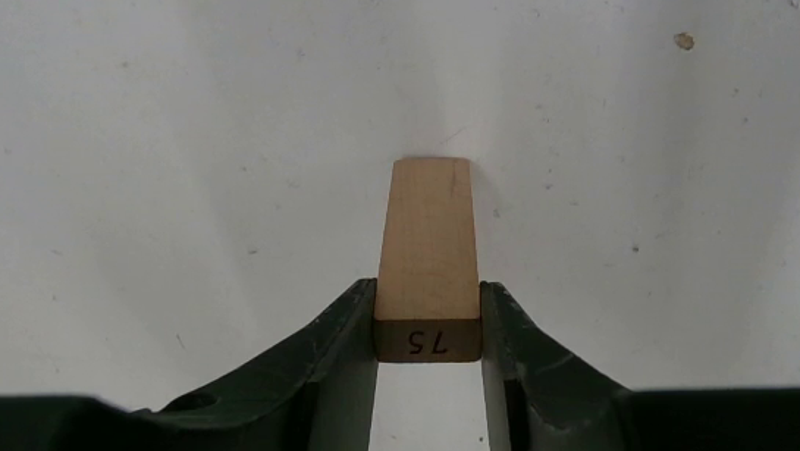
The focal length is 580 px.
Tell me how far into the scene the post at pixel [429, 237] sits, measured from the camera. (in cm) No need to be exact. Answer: about 16 centimeters
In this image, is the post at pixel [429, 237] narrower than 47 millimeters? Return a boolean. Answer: true
